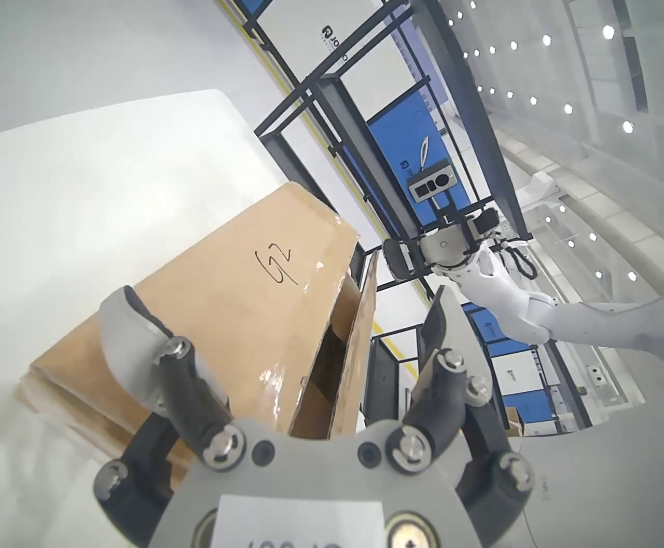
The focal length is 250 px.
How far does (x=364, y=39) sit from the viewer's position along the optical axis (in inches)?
83.34

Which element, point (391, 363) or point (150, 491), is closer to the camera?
point (150, 491)

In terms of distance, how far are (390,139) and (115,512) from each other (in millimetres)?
3086

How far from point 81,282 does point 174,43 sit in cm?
199.2

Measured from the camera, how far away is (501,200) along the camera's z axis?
0.856 metres

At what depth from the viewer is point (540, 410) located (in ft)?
11.529

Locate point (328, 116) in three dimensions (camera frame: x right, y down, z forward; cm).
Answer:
(3.1, -47.5, 71.7)

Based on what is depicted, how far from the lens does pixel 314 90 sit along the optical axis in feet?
2.226

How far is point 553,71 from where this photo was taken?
352.7 centimetres

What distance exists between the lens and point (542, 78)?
12.282 feet

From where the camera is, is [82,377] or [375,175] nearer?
[82,377]

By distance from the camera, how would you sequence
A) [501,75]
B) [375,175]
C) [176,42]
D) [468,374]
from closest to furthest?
[468,374] < [375,175] < [176,42] < [501,75]

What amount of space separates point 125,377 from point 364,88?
304.3cm

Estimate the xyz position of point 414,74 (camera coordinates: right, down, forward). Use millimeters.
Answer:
(905, -1908, 2226)

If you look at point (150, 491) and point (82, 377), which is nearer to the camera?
point (150, 491)

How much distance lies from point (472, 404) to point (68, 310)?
1.072 ft

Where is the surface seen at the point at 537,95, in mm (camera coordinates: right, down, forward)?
(3833, -3197, 3960)

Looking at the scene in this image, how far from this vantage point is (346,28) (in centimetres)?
207.6

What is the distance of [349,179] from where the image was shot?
2.995m

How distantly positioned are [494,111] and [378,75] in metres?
3.921

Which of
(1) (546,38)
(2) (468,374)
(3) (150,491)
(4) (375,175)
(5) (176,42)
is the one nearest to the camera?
(3) (150,491)

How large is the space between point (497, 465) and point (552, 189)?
599.9 centimetres

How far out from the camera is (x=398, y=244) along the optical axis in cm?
34.3
